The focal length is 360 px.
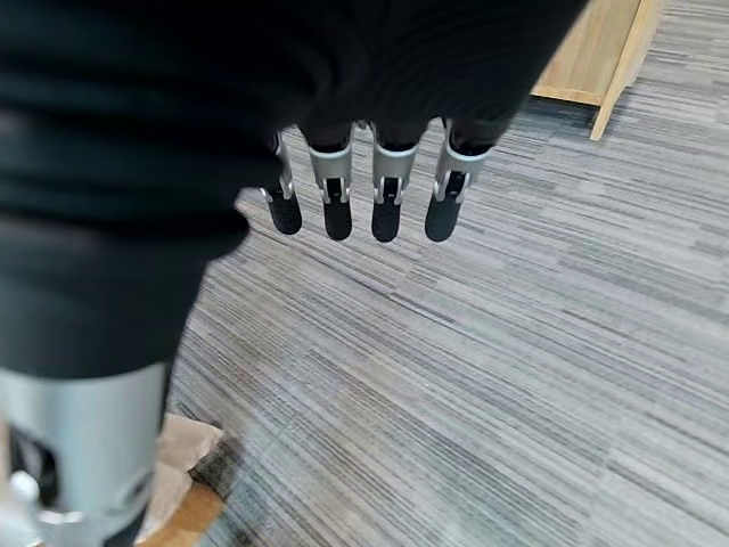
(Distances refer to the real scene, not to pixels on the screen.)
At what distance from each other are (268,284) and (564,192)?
659 mm

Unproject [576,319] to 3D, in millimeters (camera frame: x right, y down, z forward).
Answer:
(371, 46, 583)

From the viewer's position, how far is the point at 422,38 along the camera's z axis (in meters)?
0.062

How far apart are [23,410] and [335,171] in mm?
124

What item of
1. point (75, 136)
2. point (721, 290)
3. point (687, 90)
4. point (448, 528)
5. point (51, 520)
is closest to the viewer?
point (75, 136)

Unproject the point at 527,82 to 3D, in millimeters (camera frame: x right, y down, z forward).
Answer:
(37, -42, 74)

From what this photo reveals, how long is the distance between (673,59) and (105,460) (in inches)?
58.32

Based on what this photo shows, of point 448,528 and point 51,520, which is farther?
point 448,528

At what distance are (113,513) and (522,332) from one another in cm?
61.3

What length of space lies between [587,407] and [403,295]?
1.081 feet

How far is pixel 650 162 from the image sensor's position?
2.493ft

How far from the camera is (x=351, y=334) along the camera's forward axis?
65.8cm

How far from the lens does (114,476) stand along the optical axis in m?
0.073

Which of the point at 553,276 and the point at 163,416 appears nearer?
the point at 163,416

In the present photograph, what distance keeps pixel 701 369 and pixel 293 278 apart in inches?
26.94

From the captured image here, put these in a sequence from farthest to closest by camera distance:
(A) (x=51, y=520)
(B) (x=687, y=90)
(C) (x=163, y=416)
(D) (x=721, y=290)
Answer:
(B) (x=687, y=90) > (D) (x=721, y=290) > (C) (x=163, y=416) > (A) (x=51, y=520)

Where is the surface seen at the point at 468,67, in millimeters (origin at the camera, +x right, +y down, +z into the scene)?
(23, -42, 68)

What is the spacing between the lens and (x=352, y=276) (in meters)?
0.746

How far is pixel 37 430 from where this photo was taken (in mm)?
63

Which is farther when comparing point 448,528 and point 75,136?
point 448,528

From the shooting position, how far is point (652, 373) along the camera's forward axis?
0.509m

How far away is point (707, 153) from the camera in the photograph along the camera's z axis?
29.16 inches

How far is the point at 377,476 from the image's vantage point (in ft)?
1.644
